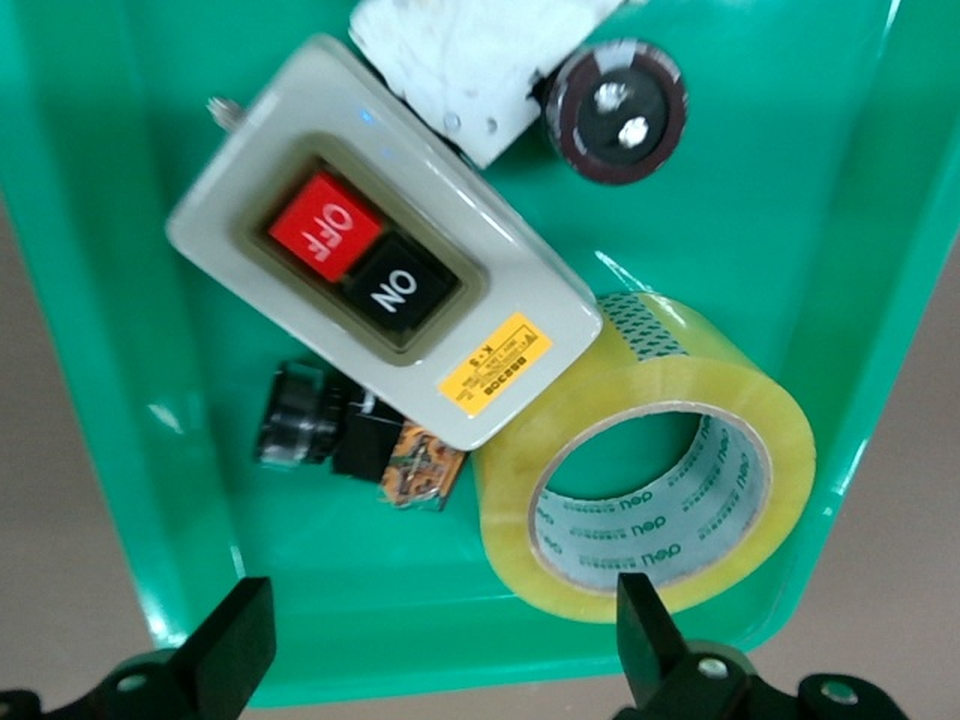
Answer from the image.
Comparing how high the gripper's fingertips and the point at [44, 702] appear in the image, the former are higher.
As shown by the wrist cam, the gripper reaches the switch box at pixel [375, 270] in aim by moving up.
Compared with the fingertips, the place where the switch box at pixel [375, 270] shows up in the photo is higher.
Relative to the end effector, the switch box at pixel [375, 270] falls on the left.
